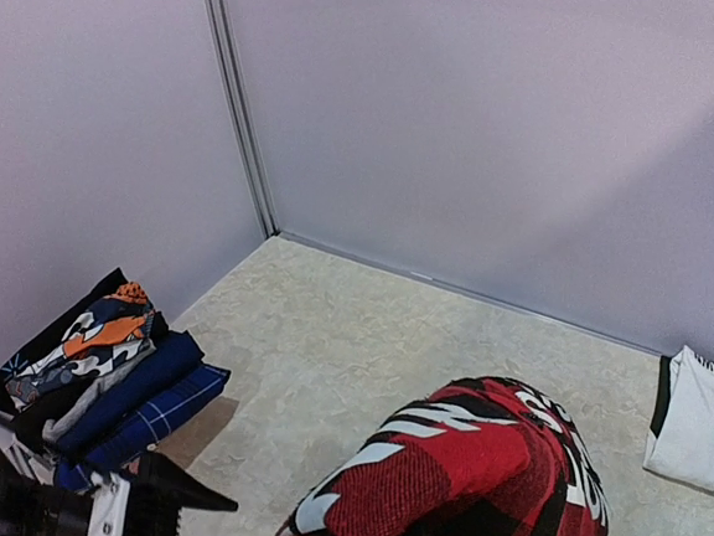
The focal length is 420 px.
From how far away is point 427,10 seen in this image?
0.490 m

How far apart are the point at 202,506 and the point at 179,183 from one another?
623mm

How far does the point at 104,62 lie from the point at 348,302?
0.593 metres

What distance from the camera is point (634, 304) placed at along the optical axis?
0.557 m

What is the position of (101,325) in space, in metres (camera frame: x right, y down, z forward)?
(-0.346, 0.078, 0.497)

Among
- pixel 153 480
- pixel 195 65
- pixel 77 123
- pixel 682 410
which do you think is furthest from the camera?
pixel 195 65

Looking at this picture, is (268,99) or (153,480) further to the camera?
(268,99)

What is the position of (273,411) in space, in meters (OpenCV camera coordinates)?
(-0.124, 0.210, 0.592)

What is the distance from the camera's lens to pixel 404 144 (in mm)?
647

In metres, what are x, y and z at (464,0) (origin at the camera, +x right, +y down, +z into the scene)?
(0.134, -0.341, 0.453)

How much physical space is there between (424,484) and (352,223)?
0.761 metres

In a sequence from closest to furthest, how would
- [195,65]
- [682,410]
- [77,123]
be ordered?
[682,410] < [77,123] < [195,65]

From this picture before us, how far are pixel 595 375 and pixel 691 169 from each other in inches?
12.93

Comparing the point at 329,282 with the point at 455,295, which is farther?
the point at 329,282

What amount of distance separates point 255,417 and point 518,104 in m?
0.571

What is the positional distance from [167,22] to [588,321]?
35.05 inches

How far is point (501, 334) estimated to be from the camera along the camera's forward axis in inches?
25.46

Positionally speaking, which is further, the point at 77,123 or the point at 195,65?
the point at 195,65

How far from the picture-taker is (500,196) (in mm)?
602

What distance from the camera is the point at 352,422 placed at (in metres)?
0.564

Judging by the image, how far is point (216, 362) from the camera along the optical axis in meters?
0.676

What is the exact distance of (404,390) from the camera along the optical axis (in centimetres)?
59.5

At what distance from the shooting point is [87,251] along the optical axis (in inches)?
24.71
